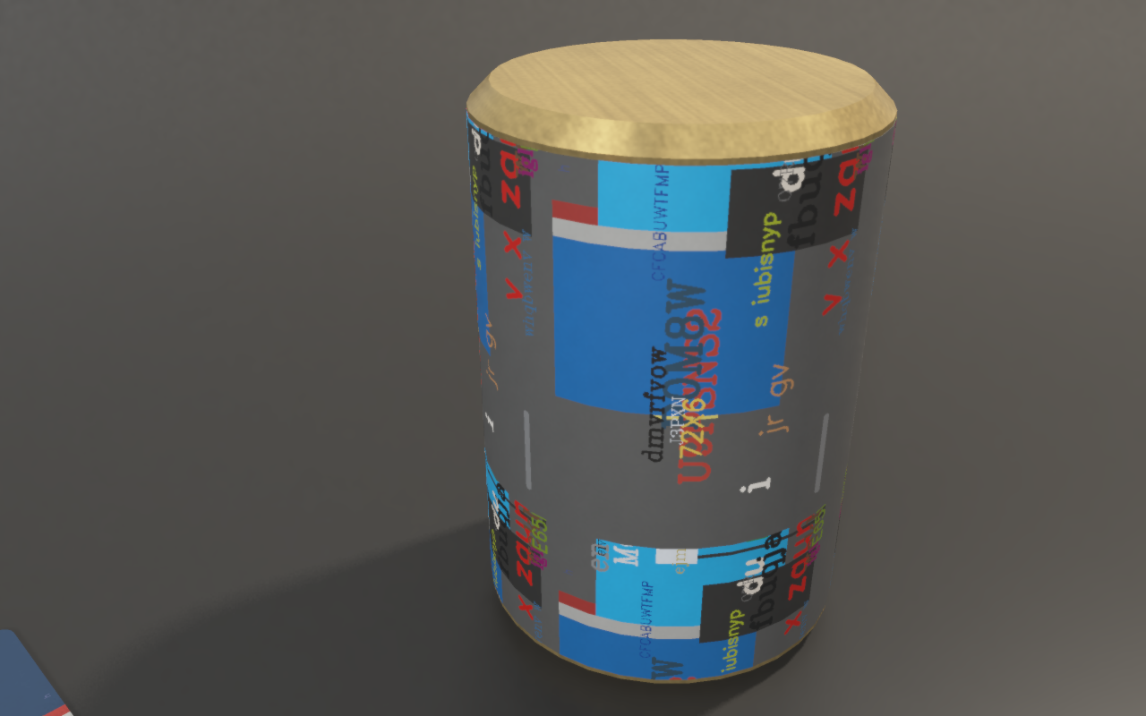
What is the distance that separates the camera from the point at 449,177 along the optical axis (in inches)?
19.10

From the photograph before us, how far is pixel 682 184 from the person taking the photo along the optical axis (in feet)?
0.483

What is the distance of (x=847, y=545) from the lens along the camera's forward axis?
0.774ft

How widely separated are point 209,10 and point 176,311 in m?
0.687

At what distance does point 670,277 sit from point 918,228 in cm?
29.8

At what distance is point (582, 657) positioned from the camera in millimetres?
195

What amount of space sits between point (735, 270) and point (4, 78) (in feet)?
2.272

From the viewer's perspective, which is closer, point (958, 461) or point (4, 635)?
point (4, 635)

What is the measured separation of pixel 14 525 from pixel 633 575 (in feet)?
0.519

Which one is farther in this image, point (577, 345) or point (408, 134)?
point (408, 134)

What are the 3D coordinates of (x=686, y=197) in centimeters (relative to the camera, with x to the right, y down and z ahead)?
(1.7, -2.3, 14.8)

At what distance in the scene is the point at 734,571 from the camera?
18.2 centimetres

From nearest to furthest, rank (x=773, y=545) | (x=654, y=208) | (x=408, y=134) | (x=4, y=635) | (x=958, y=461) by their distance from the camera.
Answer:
(x=654, y=208), (x=773, y=545), (x=4, y=635), (x=958, y=461), (x=408, y=134)

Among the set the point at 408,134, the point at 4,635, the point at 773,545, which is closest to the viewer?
the point at 773,545

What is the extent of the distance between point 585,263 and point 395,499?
118 mm

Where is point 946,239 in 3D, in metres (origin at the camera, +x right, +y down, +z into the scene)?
(0.151, -0.048, 0.409)

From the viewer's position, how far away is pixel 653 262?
153 millimetres

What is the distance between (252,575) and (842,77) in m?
0.162

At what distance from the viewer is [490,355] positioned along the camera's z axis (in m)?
0.185

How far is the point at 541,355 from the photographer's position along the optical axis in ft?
0.558

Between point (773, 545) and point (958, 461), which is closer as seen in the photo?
point (773, 545)

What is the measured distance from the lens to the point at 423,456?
270mm

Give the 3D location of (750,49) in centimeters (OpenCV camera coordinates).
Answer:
(3.4, -5.9, 19.6)
